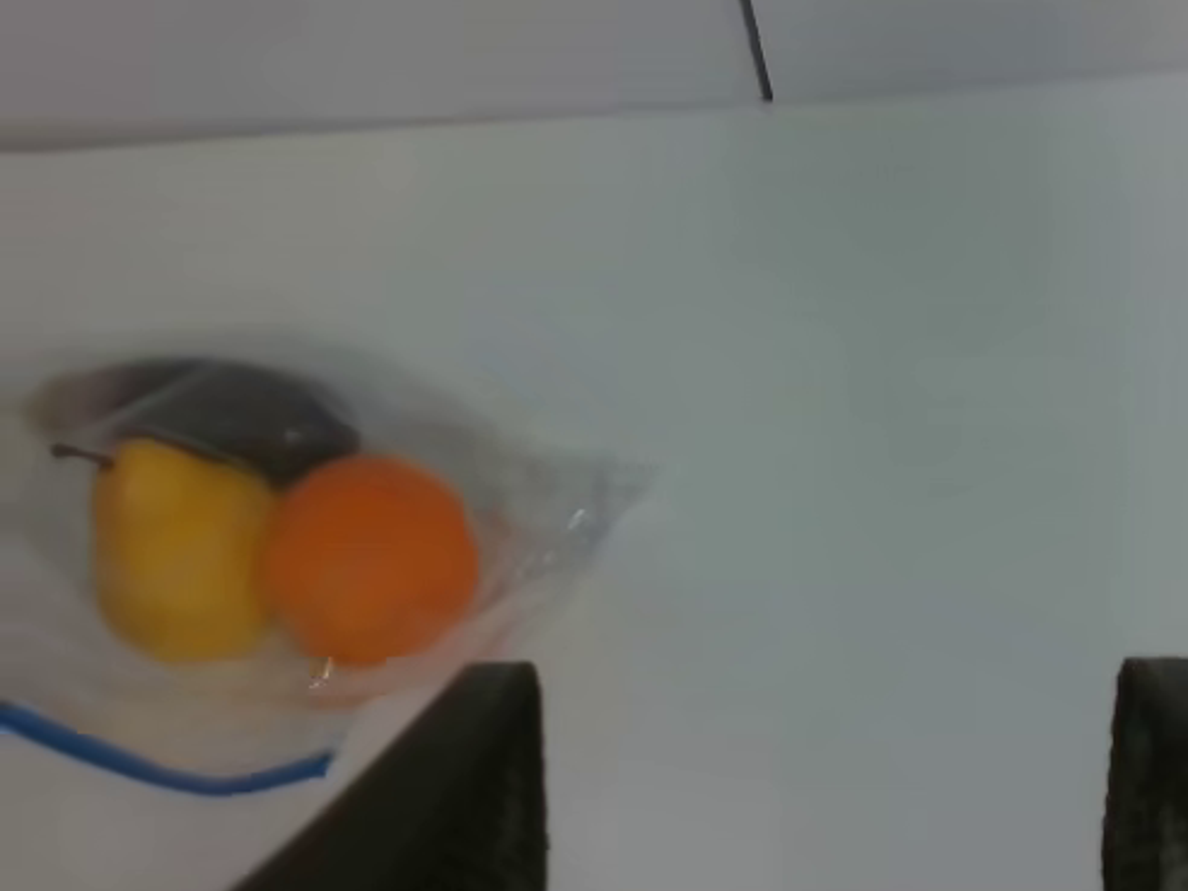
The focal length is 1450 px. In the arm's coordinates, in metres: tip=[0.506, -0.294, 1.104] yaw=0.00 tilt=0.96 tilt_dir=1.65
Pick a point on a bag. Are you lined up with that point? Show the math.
Bag: at (266, 530)
Going straight down, the gripper lands: below the picture
Gap right in the picture ~ -0.223 m
Gap up in the picture ~ 0.201 m
Picture right, in the arm's axes = (cos(yaw), sin(yaw)) = (cos(0.00), sin(0.00)) = (1.000, 0.000)
Picture up, in the arm's axes = (-sin(yaw), cos(yaw)) = (0.000, 1.000)
Move = gap right * picture right + gap up * picture up = -0.223 * (1.000, 0.000) + 0.201 * (0.000, 1.000) = (-0.223, 0.201) m
Goal = tip + move = (0.506, -0.294) + (-0.223, 0.201) = (0.283, -0.093) m
Distance to move = sqrt((-0.223)**2 + 0.201**2) = 0.300 m
Lined up (within 0.02 m)? 0.300 >= 0.02, so no
